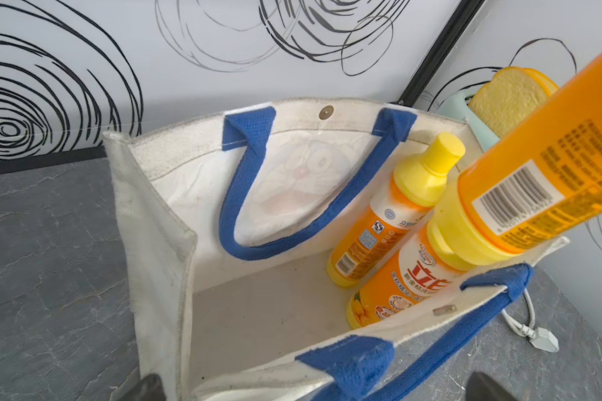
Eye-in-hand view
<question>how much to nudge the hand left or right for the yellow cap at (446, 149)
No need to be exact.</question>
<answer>Right by 11 cm</answer>
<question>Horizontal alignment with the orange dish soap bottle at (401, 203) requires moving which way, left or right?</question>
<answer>Right</answer>
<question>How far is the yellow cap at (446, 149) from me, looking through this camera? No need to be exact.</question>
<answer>27 cm</answer>
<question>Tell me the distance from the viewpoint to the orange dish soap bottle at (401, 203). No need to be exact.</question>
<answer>31 cm</answer>
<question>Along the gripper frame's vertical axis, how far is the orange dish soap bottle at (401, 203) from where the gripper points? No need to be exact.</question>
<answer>Down by 5 cm</answer>
